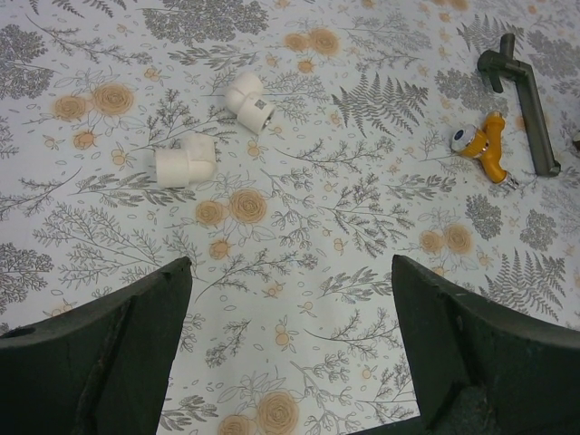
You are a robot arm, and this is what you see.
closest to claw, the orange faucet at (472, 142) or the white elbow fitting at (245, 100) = white elbow fitting
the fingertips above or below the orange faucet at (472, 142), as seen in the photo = below
